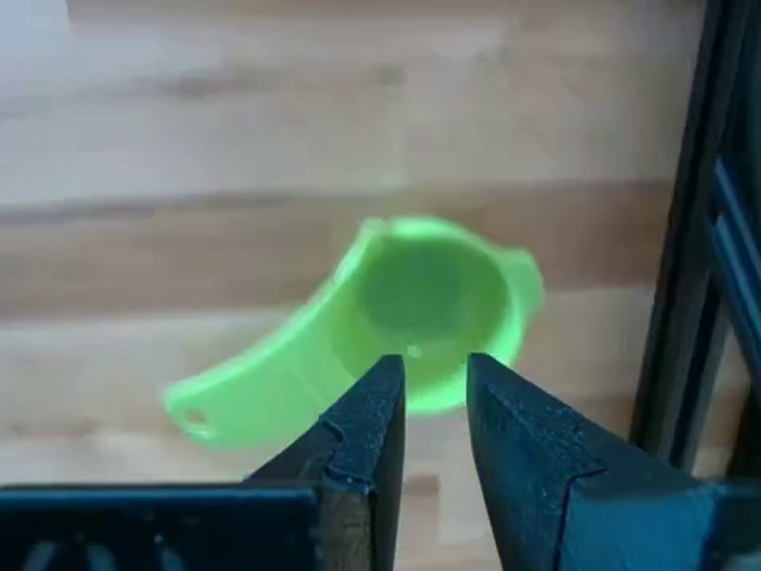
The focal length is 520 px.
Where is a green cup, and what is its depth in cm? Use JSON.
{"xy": [430, 298], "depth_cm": 18.2}
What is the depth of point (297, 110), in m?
0.173
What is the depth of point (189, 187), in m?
0.179
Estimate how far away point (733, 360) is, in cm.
21.7
